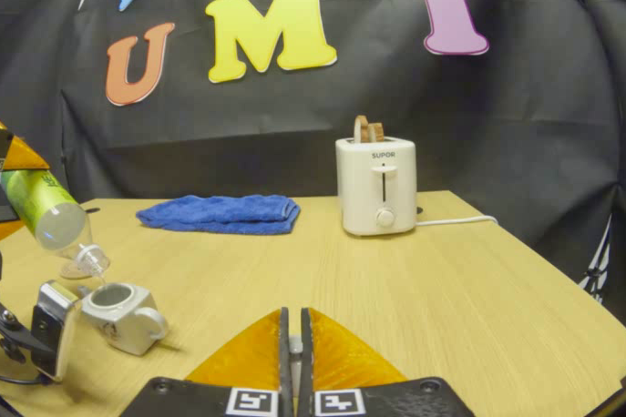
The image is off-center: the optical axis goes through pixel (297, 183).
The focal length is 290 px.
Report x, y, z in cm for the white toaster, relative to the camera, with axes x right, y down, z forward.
11.2, -3.5, 42.3
